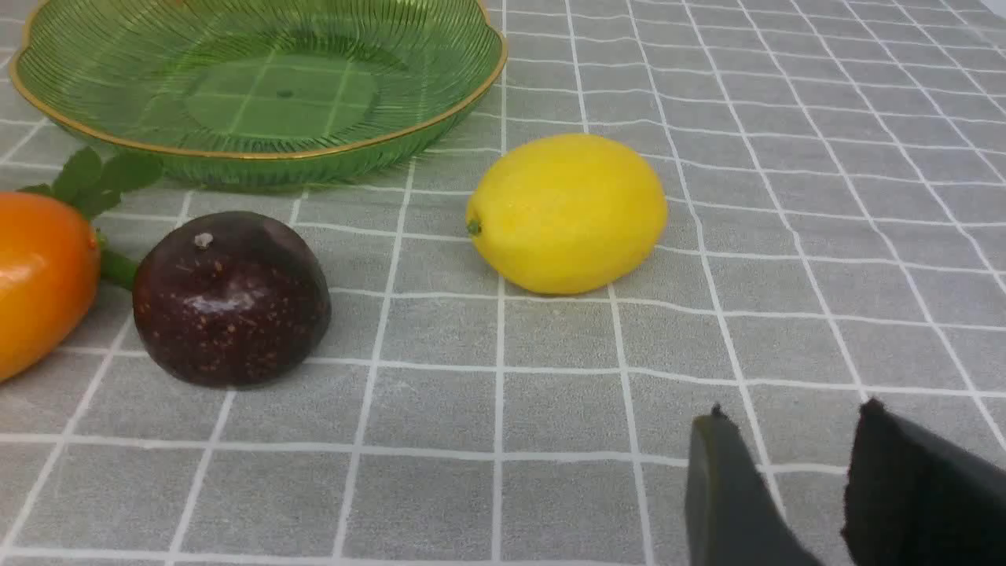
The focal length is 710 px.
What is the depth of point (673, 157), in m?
0.410
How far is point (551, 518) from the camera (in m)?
0.237
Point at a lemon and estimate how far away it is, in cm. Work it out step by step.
Pixel: (567, 212)
Edges: (485, 258), (651, 167)
Size in the image = sqrt((651 - 485)^2 + (258 - 167)^2) = 189 px
True size: about 7.9 cm
Distance from the camera = focal length * true size / size in the image = 710 * 7.9 / 189 = 29.7 cm
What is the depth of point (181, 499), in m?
0.231
